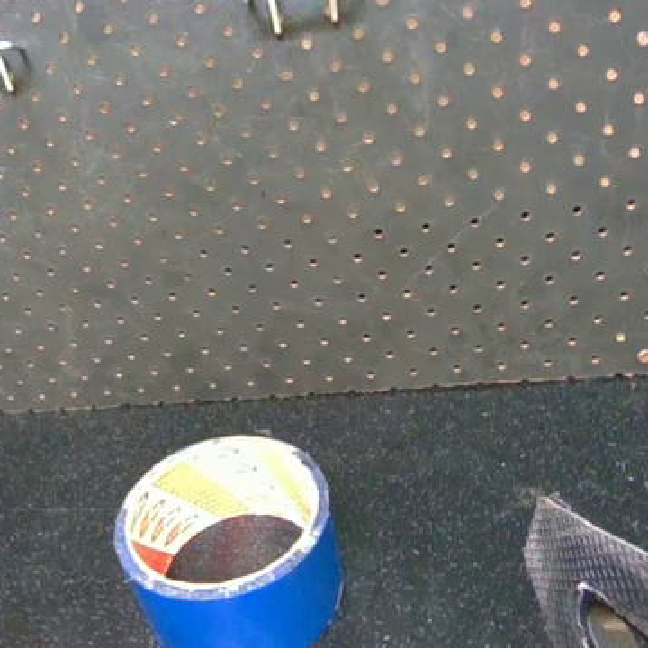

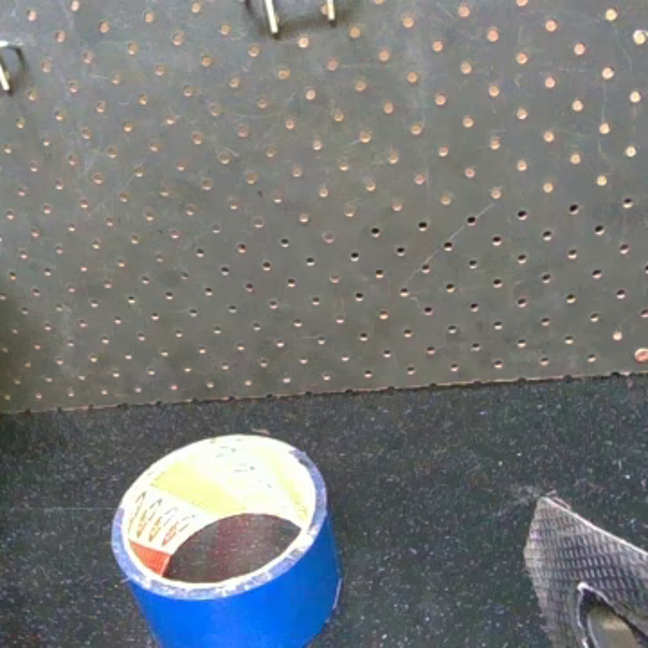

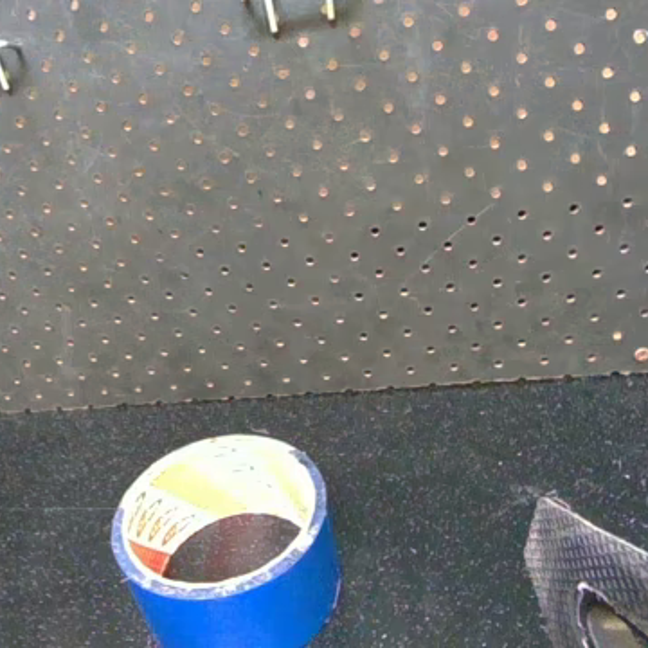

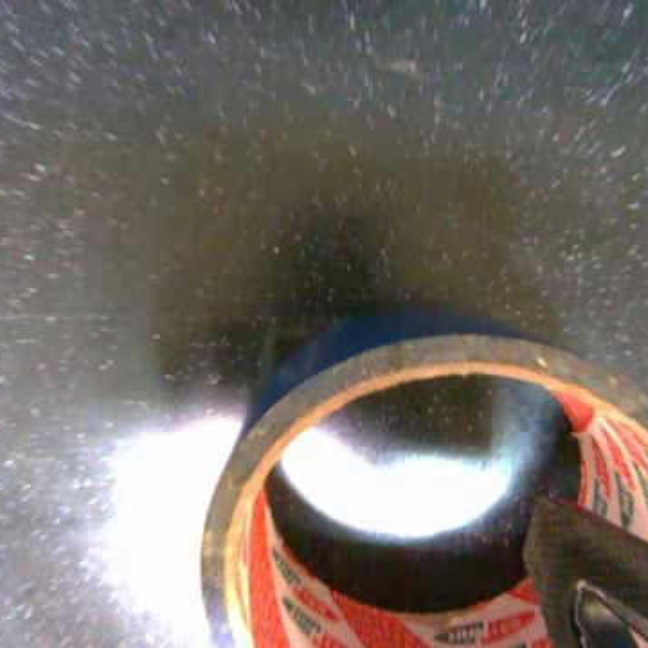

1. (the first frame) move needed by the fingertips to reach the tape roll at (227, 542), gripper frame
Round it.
left by 2 cm, down by 16 cm and forward by 14 cm
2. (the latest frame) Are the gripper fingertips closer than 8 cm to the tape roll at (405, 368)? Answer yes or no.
yes
